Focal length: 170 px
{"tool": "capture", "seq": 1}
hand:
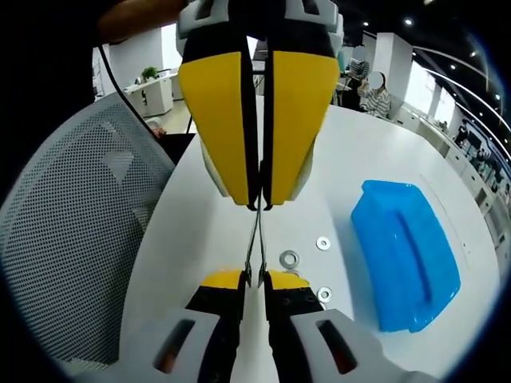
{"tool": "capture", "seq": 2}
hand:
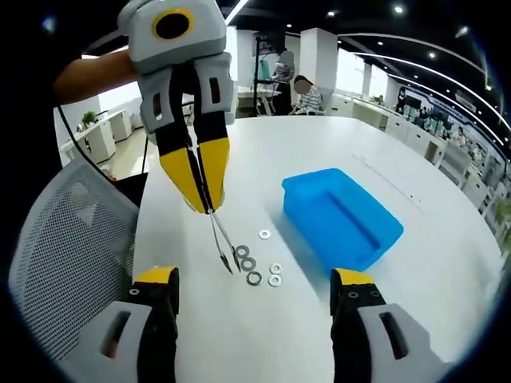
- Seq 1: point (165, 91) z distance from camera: 2.405 m.
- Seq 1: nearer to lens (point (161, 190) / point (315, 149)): Point (161, 190).
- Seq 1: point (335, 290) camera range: 0.128 m.
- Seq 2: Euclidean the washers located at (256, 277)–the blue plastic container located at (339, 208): 0.186 m.
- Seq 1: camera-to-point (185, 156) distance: 0.269 m.
